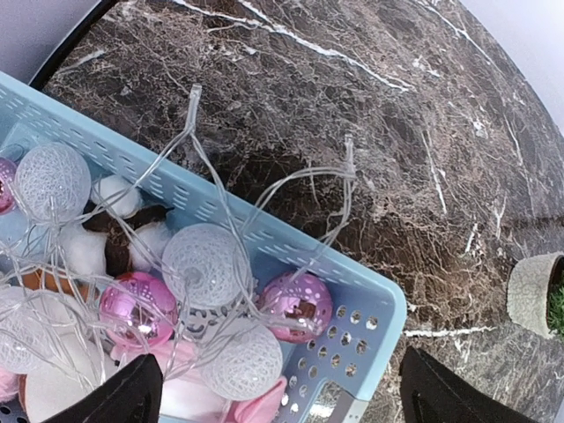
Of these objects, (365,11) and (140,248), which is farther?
(365,11)

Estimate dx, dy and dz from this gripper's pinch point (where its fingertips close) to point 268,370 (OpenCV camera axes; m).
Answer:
(-0.006, 0.033, 0.059)

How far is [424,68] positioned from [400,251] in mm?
211

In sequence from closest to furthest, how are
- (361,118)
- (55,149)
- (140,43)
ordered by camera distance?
1. (55,149)
2. (140,43)
3. (361,118)

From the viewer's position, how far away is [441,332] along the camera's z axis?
0.861 feet

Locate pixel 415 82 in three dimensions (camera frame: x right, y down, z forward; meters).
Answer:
(0.151, -0.140, 0.280)

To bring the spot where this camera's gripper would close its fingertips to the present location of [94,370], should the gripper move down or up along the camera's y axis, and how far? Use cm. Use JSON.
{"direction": "down", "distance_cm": 3.8}

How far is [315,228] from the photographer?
8.97 inches

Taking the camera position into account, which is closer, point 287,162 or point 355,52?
point 287,162

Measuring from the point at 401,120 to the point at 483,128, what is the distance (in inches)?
6.10

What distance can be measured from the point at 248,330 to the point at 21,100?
173 mm

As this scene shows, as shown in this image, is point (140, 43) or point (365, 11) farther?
point (365, 11)

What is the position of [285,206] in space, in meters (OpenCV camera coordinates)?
(0.008, -0.004, 0.222)

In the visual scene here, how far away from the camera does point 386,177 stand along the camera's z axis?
0.831 feet

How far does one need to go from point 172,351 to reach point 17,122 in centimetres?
18.3

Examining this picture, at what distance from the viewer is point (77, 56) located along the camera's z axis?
181mm

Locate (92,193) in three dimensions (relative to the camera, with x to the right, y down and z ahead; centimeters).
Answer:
(-11.1, -1.2, 16.1)

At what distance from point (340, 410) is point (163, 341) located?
10.5cm

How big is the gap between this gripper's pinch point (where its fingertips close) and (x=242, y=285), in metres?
0.08

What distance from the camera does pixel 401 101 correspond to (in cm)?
27.0

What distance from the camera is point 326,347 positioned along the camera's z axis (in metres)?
0.18

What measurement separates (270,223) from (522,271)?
14.37 inches

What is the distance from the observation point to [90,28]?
0.613ft

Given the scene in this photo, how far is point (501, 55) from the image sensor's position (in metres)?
0.37

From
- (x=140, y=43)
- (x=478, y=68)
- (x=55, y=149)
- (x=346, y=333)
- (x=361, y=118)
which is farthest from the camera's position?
(x=478, y=68)

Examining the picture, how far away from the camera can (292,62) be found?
23.6 centimetres

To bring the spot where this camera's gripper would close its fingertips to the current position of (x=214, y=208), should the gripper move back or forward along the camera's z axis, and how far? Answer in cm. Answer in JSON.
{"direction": "forward", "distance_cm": 5.1}
